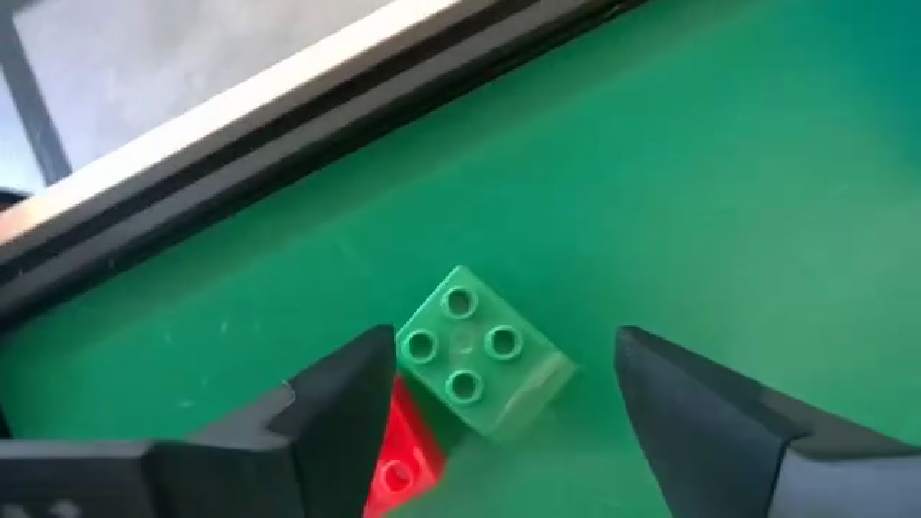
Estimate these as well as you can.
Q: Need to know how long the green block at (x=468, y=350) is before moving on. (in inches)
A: 1.8 inches
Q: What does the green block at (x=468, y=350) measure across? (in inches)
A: 1.3 inches
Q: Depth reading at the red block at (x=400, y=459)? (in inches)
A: 5.1 inches
